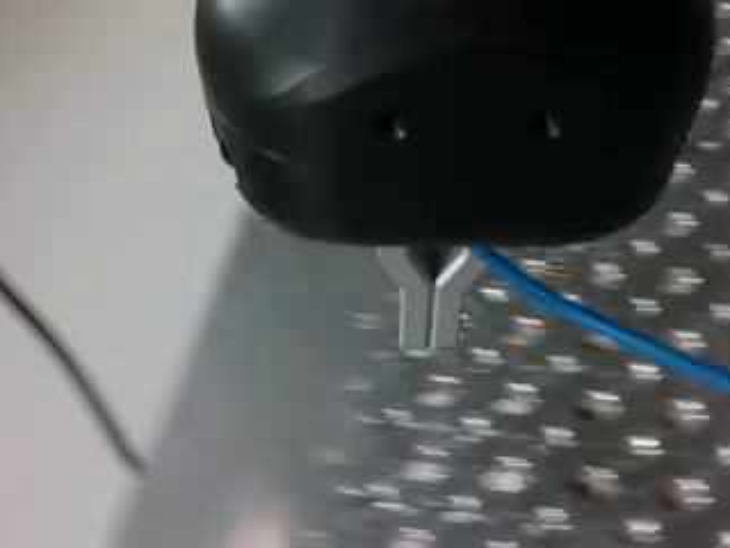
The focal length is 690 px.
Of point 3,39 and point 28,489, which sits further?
point 3,39

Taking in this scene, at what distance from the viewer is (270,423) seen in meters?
0.182

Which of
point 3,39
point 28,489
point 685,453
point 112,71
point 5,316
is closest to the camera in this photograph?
point 685,453

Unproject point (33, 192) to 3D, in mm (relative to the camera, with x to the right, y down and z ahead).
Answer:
(-117, -28, 249)

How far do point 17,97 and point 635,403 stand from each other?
256mm

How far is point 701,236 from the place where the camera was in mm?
198

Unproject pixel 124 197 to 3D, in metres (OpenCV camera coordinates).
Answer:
(-0.083, -0.026, 0.241)

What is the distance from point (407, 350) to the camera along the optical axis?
0.619 feet

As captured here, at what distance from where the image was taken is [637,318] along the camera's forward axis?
186 mm

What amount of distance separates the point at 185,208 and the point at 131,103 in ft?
0.210

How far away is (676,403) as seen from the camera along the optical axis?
17.1 centimetres

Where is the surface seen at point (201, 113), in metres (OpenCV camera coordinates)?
(-0.060, -0.060, 0.261)

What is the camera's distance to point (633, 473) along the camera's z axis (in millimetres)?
162

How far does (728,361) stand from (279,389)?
0.385 feet

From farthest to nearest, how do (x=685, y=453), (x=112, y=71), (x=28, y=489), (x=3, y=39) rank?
1. (x=3, y=39)
2. (x=112, y=71)
3. (x=28, y=489)
4. (x=685, y=453)

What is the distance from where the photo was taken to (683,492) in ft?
0.519

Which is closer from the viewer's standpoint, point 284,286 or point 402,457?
point 402,457

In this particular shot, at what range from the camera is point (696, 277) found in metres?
0.191

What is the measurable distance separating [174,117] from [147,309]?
85 millimetres

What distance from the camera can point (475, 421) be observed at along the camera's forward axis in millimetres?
175

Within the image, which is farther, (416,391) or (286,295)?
(286,295)

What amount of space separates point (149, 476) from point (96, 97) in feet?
0.534

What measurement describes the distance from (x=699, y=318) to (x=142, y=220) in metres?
0.173
